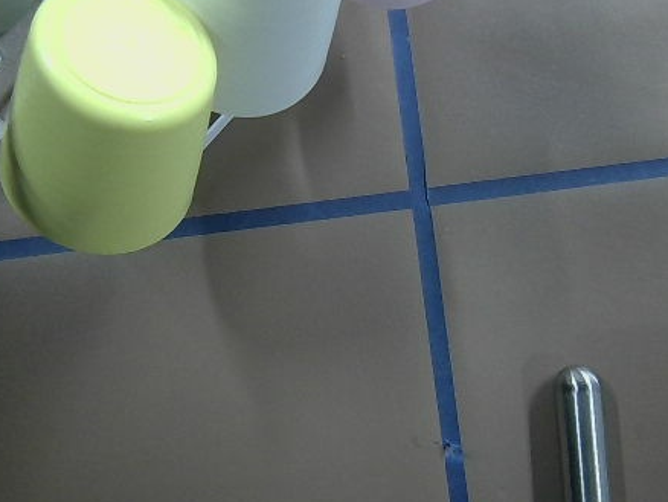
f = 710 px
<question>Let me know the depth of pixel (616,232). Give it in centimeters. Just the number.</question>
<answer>37.4</answer>
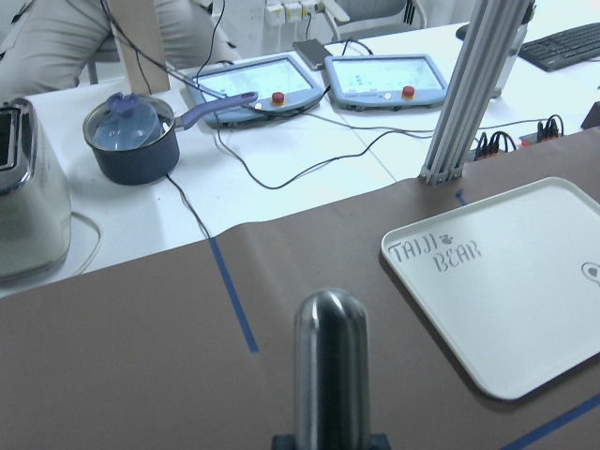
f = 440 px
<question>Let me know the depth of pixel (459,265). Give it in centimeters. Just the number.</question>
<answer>62.1</answer>
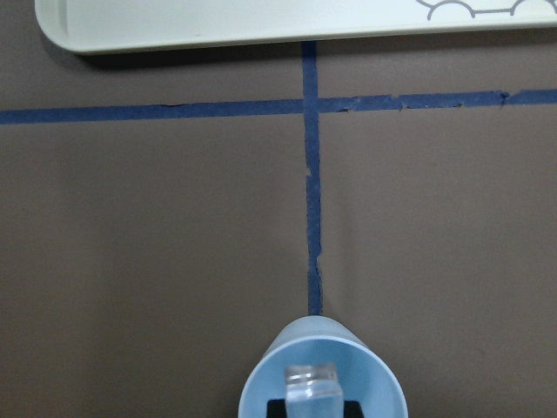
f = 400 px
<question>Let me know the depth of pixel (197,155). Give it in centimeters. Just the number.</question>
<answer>27.3</answer>
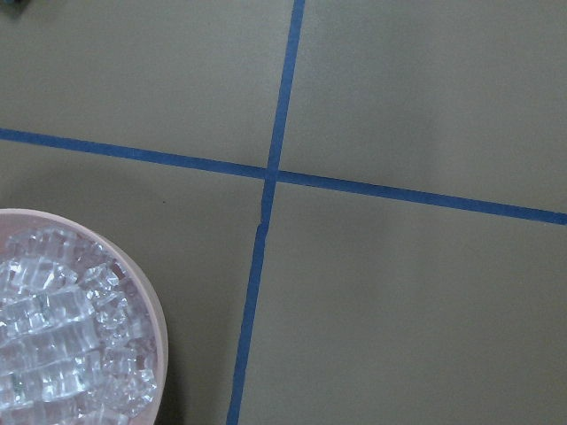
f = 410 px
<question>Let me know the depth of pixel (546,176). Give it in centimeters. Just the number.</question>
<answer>35.8</answer>
